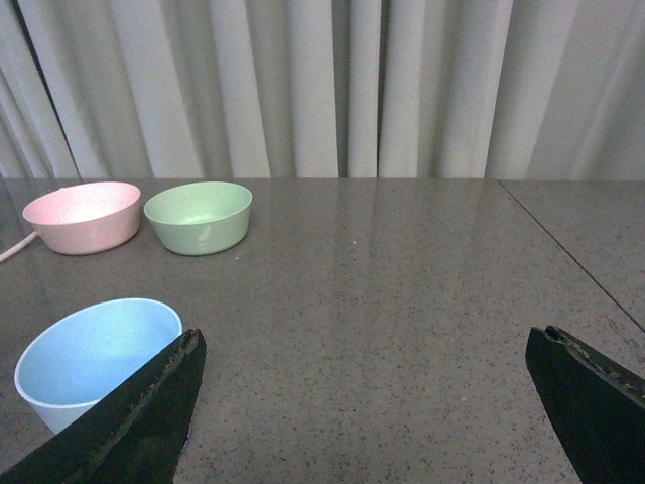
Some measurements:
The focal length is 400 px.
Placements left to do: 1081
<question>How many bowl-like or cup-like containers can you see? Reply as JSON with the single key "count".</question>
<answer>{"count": 3}</answer>
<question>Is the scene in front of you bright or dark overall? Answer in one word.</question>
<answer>Bright</answer>
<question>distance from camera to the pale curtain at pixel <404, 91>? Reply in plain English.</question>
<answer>22.7 in, roughly.</answer>
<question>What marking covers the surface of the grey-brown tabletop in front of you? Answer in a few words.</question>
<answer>small dark speckles</answer>
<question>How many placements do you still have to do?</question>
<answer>I still have 1081 placements to do.</answer>
